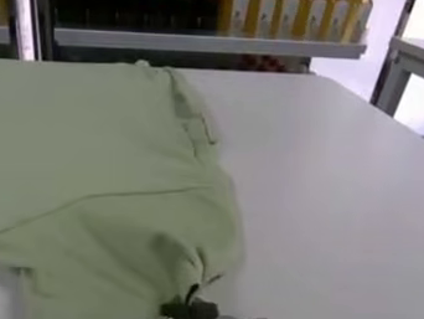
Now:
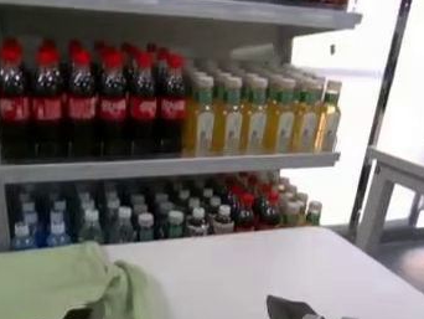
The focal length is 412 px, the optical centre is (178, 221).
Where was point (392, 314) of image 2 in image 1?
[354, 119]
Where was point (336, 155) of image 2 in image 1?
[363, 48]
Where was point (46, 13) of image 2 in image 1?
out of view
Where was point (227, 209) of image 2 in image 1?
hidden
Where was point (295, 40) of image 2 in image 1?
out of view
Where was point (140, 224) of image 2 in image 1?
hidden
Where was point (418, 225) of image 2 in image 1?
out of view
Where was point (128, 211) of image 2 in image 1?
hidden
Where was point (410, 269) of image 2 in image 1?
out of view
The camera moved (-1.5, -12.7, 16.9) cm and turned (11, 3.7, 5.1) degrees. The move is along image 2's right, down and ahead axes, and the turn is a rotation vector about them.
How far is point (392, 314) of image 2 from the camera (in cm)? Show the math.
Match in image 1: (354, 119)
Lens distortion: small
With the camera's turn undone = (354, 119) rotated by (-11, -3.7, -5.1) degrees = (313, 188)
Parallax in y = 188 − 314 = -126 px
Pixels from centre = 188 − 221 = -33 px
Depth = (focal length × move down − pixels from centre × move ahead) / parallax = (412 × (-12.7) − (-33) × 16.9) / (-126) = (-5232.4 − (-557.7)) / (-126) = -4674.7 / (-126) = 37.1 cm
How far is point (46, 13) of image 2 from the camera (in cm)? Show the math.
Match in image 1: out of view, so can't triangulate
Depth by eye ≈ 107.5 cm
